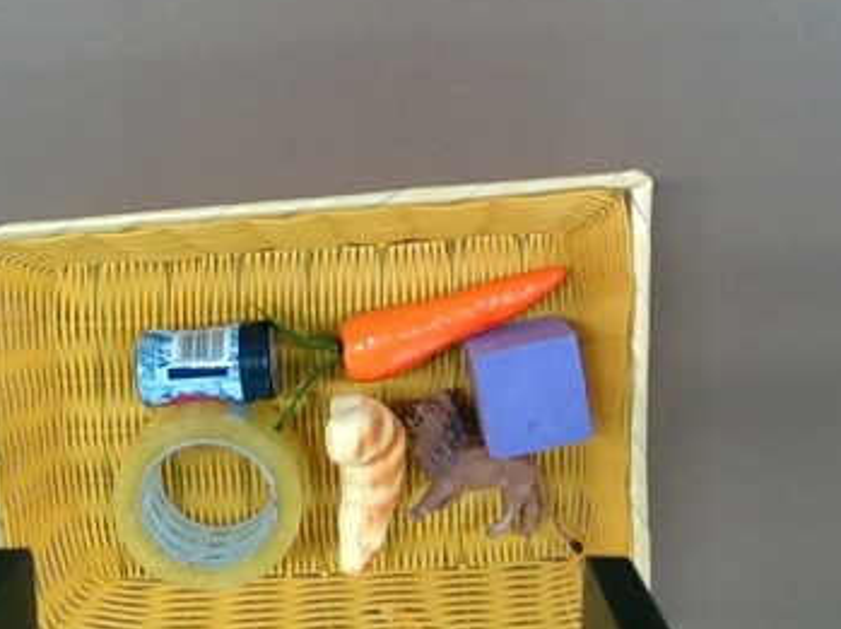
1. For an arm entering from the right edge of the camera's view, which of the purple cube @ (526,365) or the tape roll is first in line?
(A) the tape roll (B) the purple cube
B
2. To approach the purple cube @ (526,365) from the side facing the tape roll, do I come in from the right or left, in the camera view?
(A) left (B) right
A
